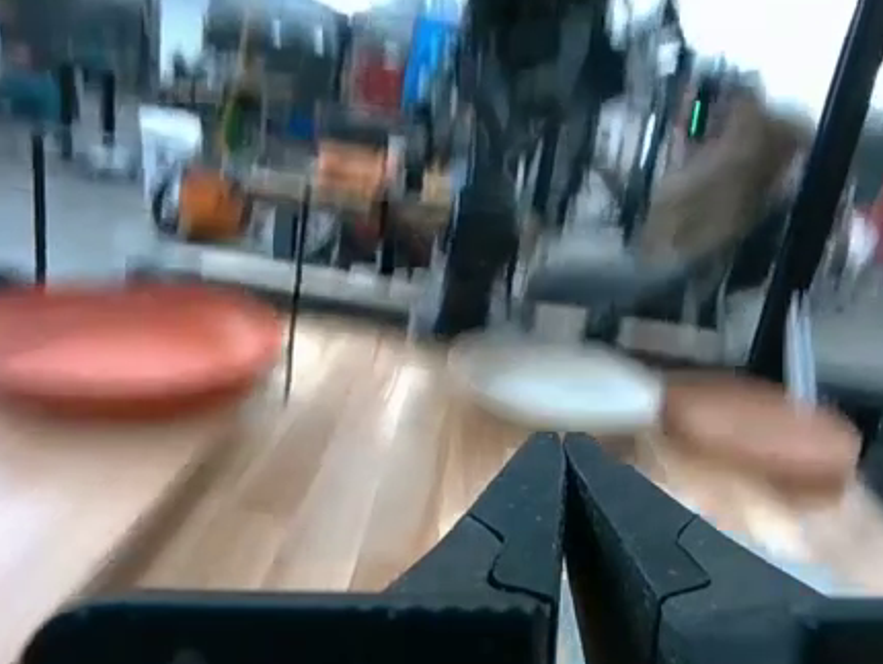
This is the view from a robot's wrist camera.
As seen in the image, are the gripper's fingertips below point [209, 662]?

No.

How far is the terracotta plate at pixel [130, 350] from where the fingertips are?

From the fingertips, the distance to the terracotta plate at pixel [130, 350] comes to 0.439 m.

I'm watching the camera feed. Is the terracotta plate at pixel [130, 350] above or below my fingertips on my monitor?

The terracotta plate at pixel [130, 350] appears above the fingertips in the image.

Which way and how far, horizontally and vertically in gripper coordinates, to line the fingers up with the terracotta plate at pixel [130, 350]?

The alignment correction needed for the terracotta plate at pixel [130, 350] in the gripper frame is 0.271 m to the left and 0.102 m down.

